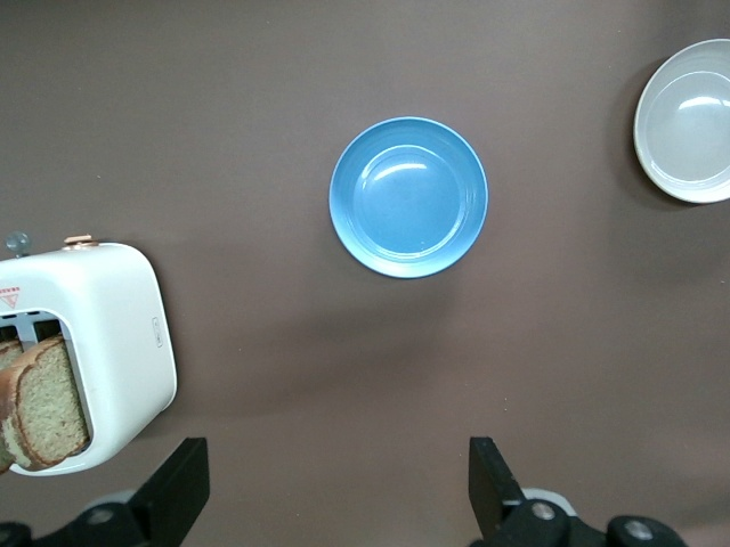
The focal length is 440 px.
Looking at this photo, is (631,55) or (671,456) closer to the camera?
(631,55)

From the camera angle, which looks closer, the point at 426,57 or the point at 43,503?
the point at 426,57

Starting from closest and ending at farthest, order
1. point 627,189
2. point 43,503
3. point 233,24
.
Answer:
point 233,24 < point 627,189 < point 43,503

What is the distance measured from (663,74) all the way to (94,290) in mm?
705

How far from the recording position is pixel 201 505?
142 mm

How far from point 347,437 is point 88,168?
495 millimetres

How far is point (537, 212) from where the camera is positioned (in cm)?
58.7

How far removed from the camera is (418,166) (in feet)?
1.854

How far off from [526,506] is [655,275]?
61.5cm

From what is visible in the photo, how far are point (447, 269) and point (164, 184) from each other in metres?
0.385

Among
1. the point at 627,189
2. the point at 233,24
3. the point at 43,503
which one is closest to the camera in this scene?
the point at 233,24

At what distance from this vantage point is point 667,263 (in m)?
0.603

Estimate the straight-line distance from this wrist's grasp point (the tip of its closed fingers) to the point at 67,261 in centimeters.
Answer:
40.1

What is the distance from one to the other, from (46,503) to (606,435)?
0.810 meters

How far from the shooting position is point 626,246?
598 millimetres

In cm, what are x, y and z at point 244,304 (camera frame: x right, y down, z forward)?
(-16.6, 3.5, 59.1)

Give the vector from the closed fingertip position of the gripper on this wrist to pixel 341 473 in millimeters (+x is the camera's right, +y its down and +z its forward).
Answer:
(-29, 219, 470)

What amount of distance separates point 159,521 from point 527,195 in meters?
0.564

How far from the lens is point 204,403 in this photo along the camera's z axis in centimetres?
61.1

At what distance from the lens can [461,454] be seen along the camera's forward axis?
0.637 metres

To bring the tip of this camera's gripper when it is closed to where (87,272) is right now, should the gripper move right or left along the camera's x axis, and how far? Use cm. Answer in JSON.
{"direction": "left", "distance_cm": 27.3}

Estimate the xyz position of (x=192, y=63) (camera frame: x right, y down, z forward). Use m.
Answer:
(-0.219, -0.267, 0.542)

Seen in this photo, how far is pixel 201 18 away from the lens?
1.755ft

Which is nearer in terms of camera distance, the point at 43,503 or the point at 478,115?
the point at 478,115

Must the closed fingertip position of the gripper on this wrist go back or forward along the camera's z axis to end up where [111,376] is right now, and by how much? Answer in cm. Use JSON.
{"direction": "forward", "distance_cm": 27.9}

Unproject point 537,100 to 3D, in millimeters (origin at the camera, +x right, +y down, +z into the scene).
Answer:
(217, -228, 564)

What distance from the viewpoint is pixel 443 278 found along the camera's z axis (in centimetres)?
59.6
